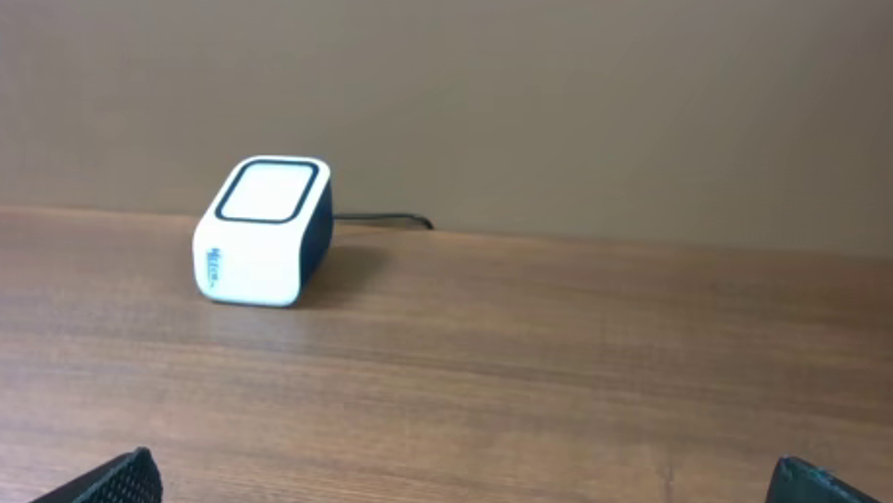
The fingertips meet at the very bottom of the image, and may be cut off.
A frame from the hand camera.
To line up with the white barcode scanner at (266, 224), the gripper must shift left.
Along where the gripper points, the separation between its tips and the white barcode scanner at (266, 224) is 15.1 inches.
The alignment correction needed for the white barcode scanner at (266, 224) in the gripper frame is 6.1 inches left and 4.4 inches down.
